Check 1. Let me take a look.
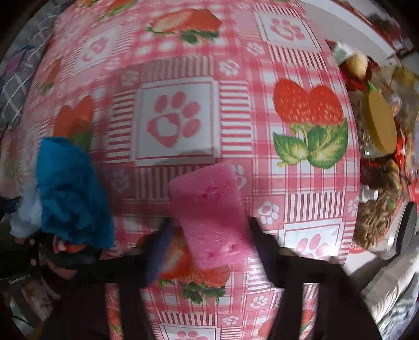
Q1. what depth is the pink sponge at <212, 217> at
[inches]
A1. 4.1 in

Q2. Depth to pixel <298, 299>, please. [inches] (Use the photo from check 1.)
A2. 1.7 in

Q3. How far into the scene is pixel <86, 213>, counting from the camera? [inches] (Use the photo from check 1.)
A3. 3.4 in

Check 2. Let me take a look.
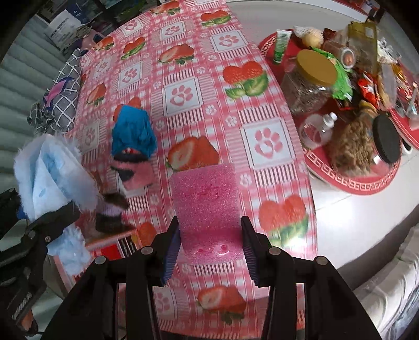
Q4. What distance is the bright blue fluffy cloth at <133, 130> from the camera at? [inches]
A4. 9.0 in

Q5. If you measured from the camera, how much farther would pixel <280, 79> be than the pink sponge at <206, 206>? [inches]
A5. 11.8 in

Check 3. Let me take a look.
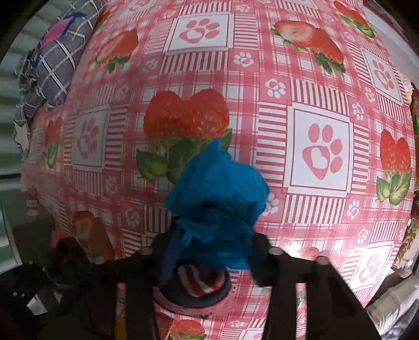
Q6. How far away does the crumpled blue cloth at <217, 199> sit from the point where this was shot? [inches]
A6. 3.9 in

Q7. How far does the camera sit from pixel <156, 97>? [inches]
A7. 5.0 in

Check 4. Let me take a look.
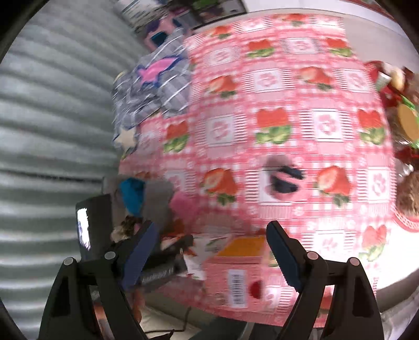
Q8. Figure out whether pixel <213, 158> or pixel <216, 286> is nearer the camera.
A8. Pixel <216, 286>

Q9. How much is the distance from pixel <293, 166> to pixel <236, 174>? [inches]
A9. 4.6 in

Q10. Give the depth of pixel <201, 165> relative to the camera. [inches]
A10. 14.6 in

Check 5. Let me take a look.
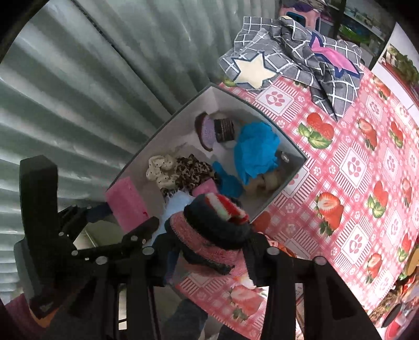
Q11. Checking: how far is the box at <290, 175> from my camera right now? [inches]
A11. 8.0 in

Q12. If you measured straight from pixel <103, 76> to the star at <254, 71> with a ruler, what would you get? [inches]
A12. 20.7 in

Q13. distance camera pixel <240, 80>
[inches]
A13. 13.3 in

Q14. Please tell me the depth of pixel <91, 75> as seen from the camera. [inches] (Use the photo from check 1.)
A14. 4.6 in

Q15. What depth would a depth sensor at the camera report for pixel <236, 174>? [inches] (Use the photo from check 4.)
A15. 13.1 in

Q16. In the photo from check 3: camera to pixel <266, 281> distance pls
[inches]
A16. 2.5 in

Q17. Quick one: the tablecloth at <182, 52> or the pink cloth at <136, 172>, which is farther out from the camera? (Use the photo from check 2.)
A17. The tablecloth

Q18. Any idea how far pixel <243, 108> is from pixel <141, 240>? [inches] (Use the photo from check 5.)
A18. 9.5 in

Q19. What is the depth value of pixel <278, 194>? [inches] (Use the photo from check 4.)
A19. 10.5 in

